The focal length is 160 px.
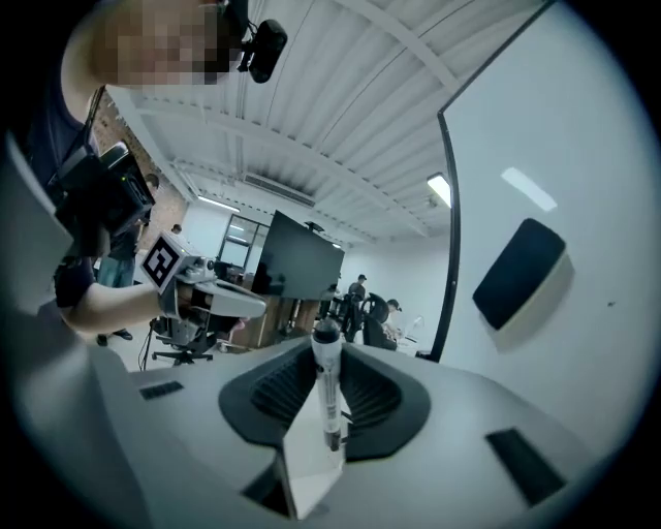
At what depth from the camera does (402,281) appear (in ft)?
11.60

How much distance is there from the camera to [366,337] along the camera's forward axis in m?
1.10

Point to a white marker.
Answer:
(327, 399)

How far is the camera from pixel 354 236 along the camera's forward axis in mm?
4366

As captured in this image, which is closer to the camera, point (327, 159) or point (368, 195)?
point (327, 159)

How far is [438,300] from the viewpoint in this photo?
8.677 ft

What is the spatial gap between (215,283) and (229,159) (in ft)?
10.80

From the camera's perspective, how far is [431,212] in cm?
261.2

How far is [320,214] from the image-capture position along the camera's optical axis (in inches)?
152.39

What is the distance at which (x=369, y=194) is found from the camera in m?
2.40

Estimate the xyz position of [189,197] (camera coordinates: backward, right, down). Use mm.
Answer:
(-3191, -3785, -1743)

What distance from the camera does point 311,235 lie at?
5.195 feet

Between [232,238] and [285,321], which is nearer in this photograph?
[285,321]

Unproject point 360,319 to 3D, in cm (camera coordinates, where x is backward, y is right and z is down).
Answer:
(-255.0, 53.0, 98.1)

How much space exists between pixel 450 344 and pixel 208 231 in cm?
494.4

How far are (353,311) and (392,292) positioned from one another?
149.5 cm

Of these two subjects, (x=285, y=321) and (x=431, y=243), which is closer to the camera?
(x=285, y=321)

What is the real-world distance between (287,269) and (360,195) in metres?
2.13
